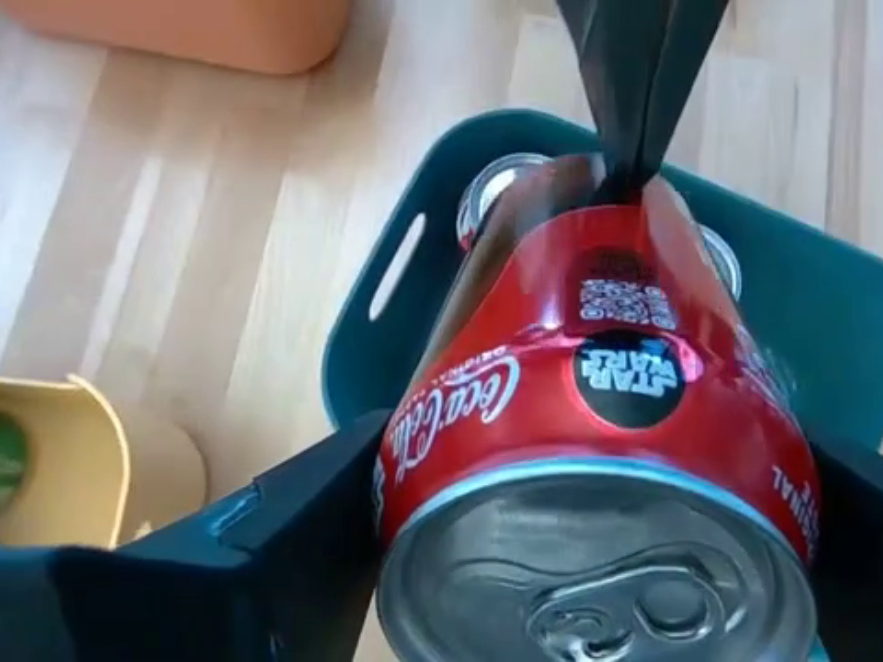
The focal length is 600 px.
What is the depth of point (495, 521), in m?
0.073
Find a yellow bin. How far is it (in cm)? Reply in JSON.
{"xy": [133, 490], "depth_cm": 25.1}
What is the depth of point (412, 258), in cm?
32.1
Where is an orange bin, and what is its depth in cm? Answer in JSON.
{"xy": [260, 35], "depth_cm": 36.2}
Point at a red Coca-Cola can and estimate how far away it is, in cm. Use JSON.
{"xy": [598, 499], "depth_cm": 7.0}
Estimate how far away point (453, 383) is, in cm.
8.2
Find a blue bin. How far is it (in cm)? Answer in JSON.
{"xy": [856, 328], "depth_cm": 31.8}
